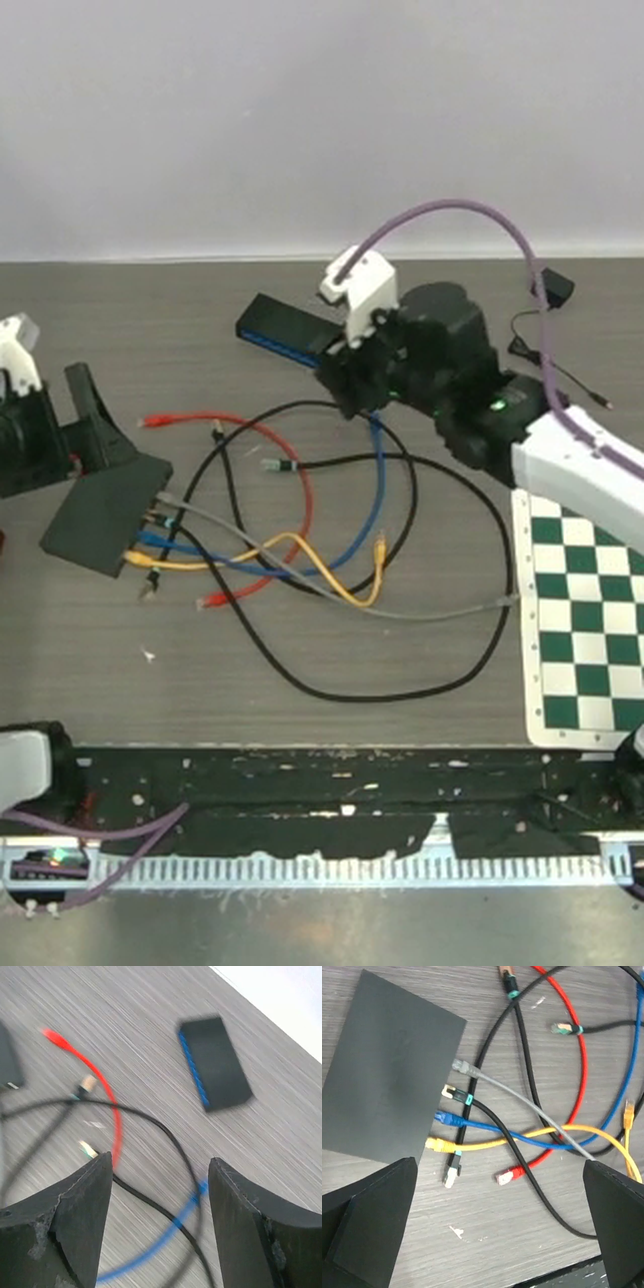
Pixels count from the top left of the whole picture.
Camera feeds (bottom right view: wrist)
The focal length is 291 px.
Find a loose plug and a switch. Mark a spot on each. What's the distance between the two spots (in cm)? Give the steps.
Loose plug: at (450, 1177), depth ≈ 32.4 cm
Switch: at (388, 1066), depth ≈ 26.4 cm
Gap in the image plane ≈ 12.1 cm
Depth gap = 32.4 − 26.4 = 6.0 cm
Distance = √(gap in the image plane² + depth gap²) = √(12.1² + 6.0²) = 13.5 cm
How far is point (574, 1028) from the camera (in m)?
0.35
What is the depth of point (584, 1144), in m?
0.40
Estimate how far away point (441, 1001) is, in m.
0.30
